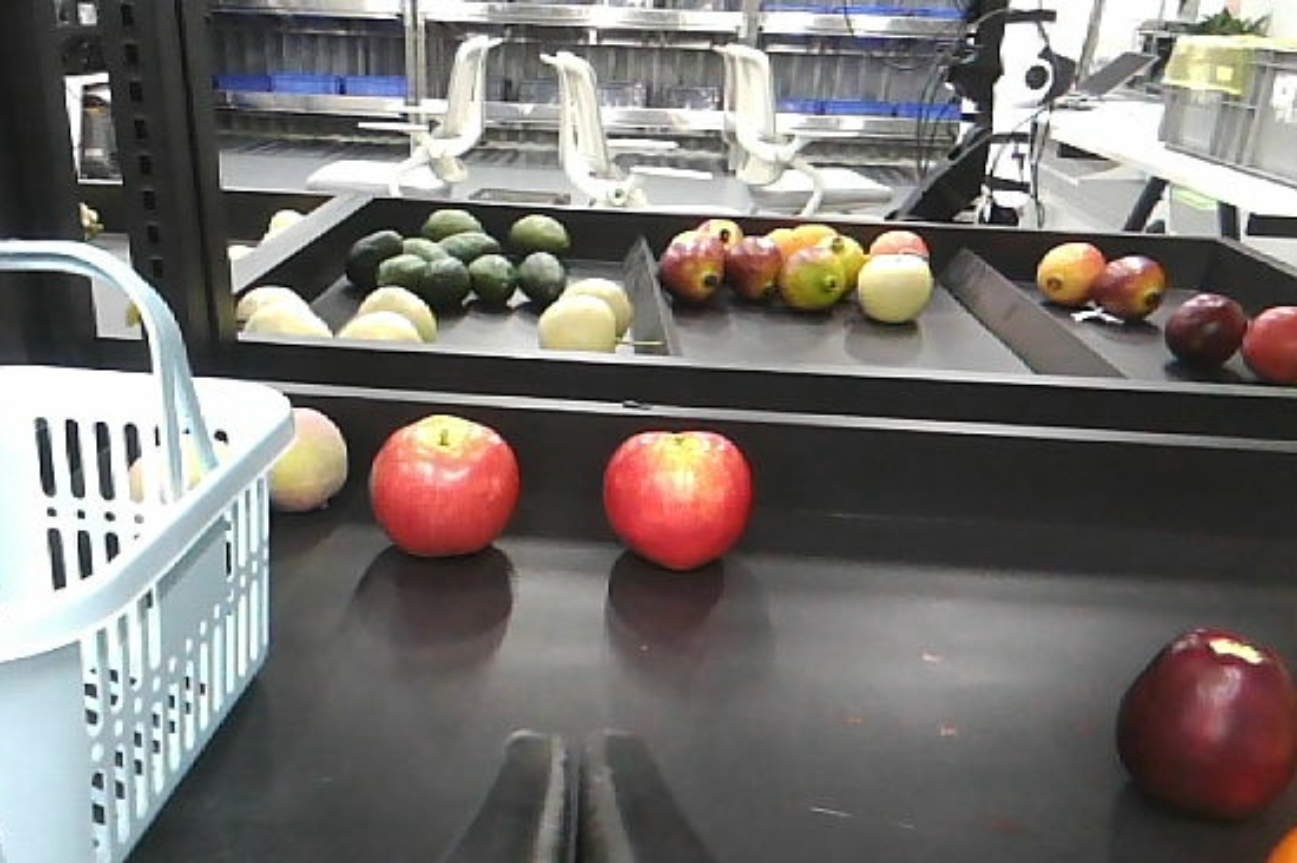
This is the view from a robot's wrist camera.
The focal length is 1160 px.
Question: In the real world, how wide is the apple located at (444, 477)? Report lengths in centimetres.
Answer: 9.6

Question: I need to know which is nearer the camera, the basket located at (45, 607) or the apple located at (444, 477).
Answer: basket

